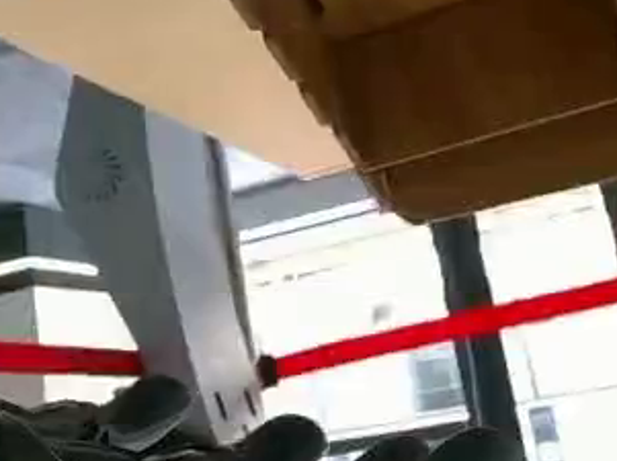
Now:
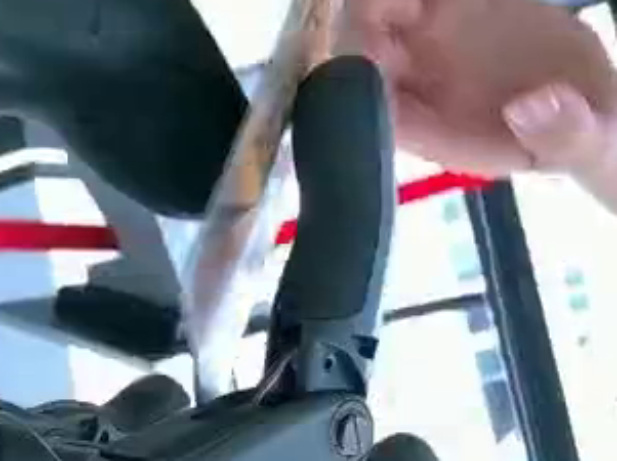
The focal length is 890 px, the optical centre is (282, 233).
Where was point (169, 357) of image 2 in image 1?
out of view
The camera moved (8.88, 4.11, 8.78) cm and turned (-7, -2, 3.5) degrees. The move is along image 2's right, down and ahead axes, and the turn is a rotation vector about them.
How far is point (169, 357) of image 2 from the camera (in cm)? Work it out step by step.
Same point in image 1: out of view, so can't triangulate
Depth by eye ≈ 122.2 cm
